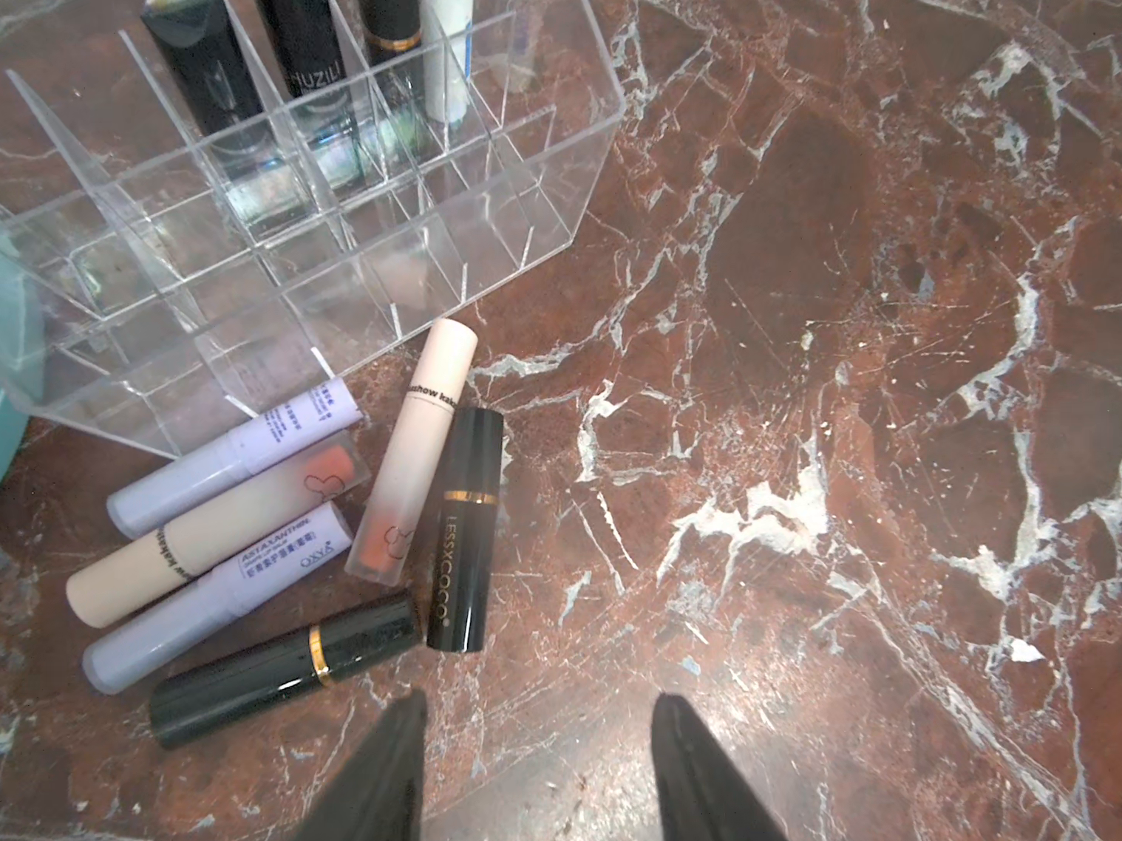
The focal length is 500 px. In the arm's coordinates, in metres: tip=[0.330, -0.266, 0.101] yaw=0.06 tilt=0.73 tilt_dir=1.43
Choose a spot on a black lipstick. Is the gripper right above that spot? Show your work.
Black lipstick: at (477, 429)
Where the gripper would land: (492, 649)
Offset right in the picture ≈ -0.009 m
Offset up in the picture ≈ 0.073 m
Picture right, in the arm's axes = (cos(yaw), sin(yaw)) = (cos(0.06), sin(0.06)) = (0.998, 0.060)
Picture up, in the arm's axes = (-sin(yaw), cos(yaw)) = (-0.060, 0.998)
Move = offset right · picture right + offset up · picture up = -0.009 · (0.998, 0.060) + 0.073 · (-0.060, 0.998) = (-0.013, 0.072) m
Target = tip + move = (0.330, -0.266) + (-0.013, 0.072) = (0.317, -0.194) m
Length of the move = √((-0.013)² + 0.072²) = 0.073 m
Lined up (within 0.02 m)? 0.073 ≥ 0.02, so no
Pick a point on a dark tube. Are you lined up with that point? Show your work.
Dark tube: at (320, 654)
Where the gripper would land: (492, 649)
Offset right in the picture ≈ -0.056 m
Offset up in the picture ≈ 0.002 m
Picture right, in the arm's axes = (cos(yaw), sin(yaw)) = (cos(0.06), sin(0.06)) = (0.998, 0.060)
Picture up, in the arm's axes = (-sin(yaw), cos(yaw)) = (-0.060, 0.998)
Move = offset right · picture right + offset up · picture up = -0.056 · (0.998, 0.060) + 0.002 · (-0.060, 0.998) = (-0.056, -0.001) m
Target = tip + move = (0.330, -0.266) + (-0.056, -0.001) = (0.274, -0.267) m
Length of the move = √((-0.056)² + (-0.001)²) = 0.056 m
Lined up (within 0.02 m)? 0.056 ≥ 0.02, so no
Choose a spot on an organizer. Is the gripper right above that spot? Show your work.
Organizer: at (191, 290)
Where the gripper would land: (492, 649)
Offset right in the picture ≈ -0.116 m
Offset up in the picture ≈ 0.122 m
Picture right, in the arm's axes = (cos(yaw), sin(yaw)) = (cos(0.06), sin(0.06)) = (0.998, 0.060)
Picture up, in the arm's axes = (-sin(yaw), cos(yaw)) = (-0.060, 0.998)
Move = offset right · picture right + offset up · picture up = -0.116 · (0.998, 0.060) + 0.122 · (-0.060, 0.998) = (-0.123, 0.115) m
Target = tip + move = (0.330, -0.266) + (-0.123, 0.115) = (0.207, -0.151) m
Length of the move = √((-0.123)² + 0.115²) = 0.168 m
Lined up (within 0.02 m)? 0.168 ≥ 0.02, so no
